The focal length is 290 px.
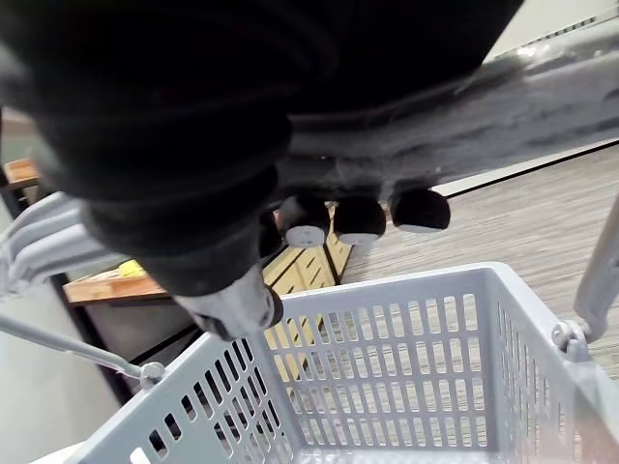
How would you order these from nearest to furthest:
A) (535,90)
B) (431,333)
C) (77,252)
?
(535,90) < (77,252) < (431,333)

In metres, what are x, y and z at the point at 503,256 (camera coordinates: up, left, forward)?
(-0.071, -1.094, 1.583)

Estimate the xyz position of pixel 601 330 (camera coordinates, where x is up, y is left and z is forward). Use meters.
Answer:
(-0.035, -0.121, 0.116)

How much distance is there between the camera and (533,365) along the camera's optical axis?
0.507 feet

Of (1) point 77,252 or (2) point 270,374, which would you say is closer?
(1) point 77,252

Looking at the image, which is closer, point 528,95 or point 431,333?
point 528,95

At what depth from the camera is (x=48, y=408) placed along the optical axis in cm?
95.8

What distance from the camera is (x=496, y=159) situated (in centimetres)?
7.7

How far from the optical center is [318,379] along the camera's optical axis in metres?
0.325

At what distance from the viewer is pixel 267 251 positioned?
0.111m

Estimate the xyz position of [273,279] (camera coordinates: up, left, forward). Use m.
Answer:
(-0.147, 0.114, 1.178)

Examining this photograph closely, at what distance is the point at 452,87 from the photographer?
0.069 metres

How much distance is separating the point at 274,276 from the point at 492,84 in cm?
114.5

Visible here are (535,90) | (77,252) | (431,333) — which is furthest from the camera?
(431,333)

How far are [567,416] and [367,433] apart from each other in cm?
25.6

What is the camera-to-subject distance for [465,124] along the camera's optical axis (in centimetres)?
7.1

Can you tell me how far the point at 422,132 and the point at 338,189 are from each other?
0.031m

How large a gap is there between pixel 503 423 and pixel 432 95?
306 millimetres

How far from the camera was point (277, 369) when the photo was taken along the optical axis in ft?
1.072

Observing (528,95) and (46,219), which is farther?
(46,219)

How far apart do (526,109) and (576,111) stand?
0.033 ft

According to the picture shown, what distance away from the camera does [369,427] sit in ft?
1.024

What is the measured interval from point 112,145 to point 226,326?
0.058 metres
